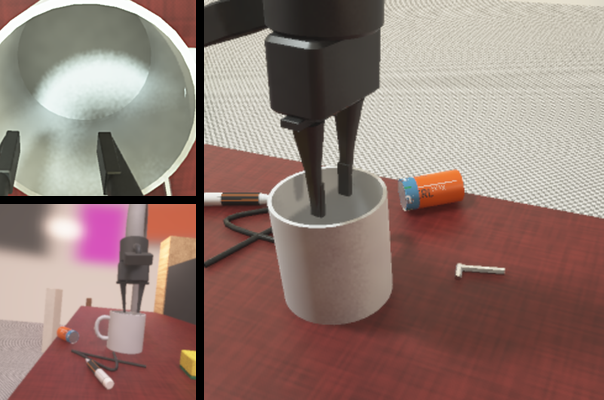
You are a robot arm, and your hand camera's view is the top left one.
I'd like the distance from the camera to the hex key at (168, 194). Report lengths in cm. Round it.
Its depth is about 25 centimeters.
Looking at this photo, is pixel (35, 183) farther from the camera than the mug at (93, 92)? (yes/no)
No.
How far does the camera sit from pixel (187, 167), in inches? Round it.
Somewhere near 10 inches.
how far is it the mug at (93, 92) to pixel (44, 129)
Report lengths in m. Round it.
Roughly 0.04 meters in a straight line.
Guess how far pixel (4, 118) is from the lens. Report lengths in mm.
Estimated at 157 millimeters.
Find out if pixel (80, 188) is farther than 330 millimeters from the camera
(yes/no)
No.
